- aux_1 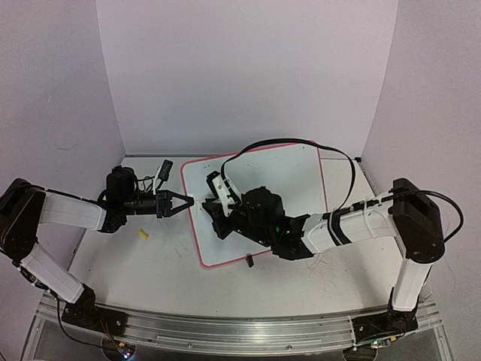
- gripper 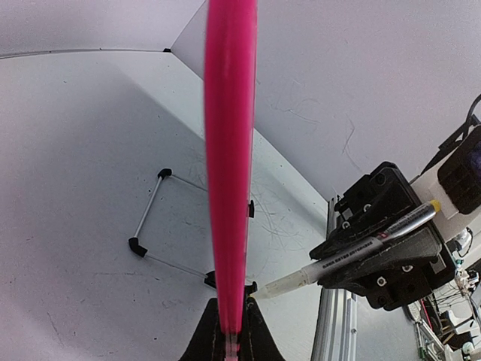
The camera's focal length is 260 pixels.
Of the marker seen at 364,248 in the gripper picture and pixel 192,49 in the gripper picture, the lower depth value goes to the marker seen at 364,248 in the gripper picture.
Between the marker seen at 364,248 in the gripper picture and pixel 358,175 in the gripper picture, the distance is 26.8in.
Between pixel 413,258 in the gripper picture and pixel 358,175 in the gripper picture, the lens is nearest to pixel 413,258 in the gripper picture.
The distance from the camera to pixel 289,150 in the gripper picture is 30.5in.
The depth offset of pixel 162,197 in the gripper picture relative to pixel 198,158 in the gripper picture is -4.8in.
